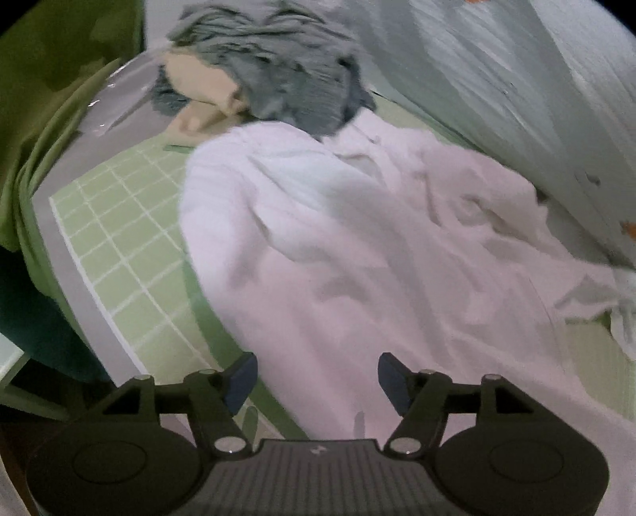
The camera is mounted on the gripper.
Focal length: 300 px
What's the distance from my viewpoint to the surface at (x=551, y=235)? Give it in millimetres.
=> Its depth is about 424 mm.
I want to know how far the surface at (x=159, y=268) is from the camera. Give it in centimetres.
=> Maybe 23.6 cm.
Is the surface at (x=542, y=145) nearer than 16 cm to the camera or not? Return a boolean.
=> false
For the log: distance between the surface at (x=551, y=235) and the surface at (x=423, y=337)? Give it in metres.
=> It's about 0.415 m.
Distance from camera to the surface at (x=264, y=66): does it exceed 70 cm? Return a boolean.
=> false
